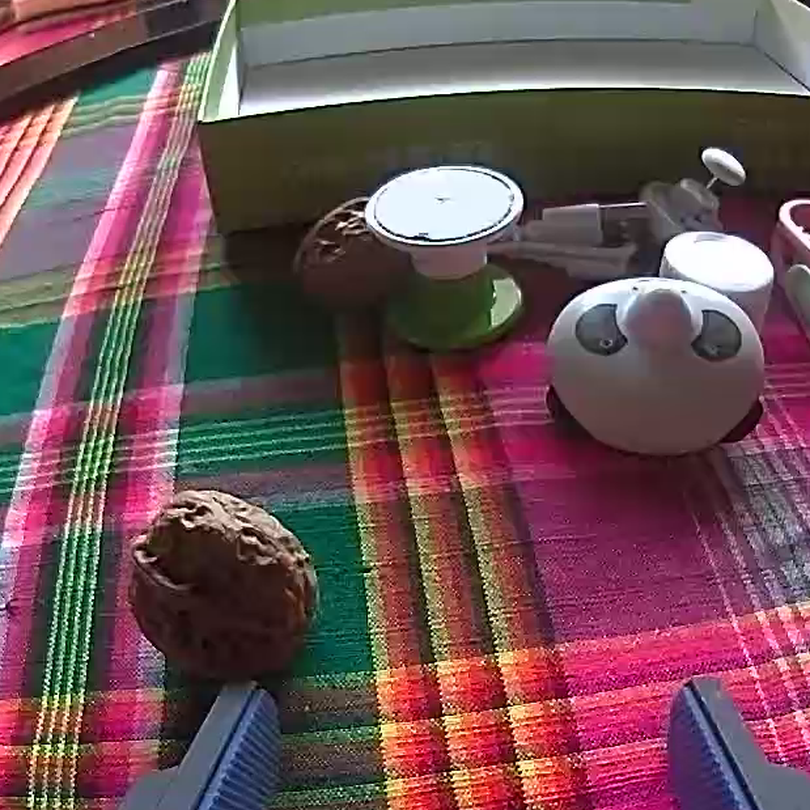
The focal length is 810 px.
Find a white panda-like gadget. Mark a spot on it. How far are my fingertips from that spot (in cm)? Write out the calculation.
Where the fingertips would meet: at (469, 702), depth ≈ 13.1 cm
White panda-like gadget: at (654, 369), depth ≈ 15.5 cm
Ahead = object depth − fingertip depth = 15.5 − 13.1 = 2.4 cm
Right of the fingertips ≈ 3.6 cm
Down from the fingertips ≈ -5.9 cm
Distance = √(ahead² + right² + down²) = √(2.4² + 3.6² + (-5.9)²) = 7.3 cm
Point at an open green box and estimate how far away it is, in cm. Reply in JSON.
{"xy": [563, 124], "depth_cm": 20.5}
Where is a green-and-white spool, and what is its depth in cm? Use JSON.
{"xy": [453, 255], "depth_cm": 16.8}
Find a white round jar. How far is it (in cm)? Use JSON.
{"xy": [719, 270], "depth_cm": 17.4}
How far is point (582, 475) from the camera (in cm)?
15.8
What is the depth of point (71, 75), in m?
0.304
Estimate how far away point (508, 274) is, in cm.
20.2
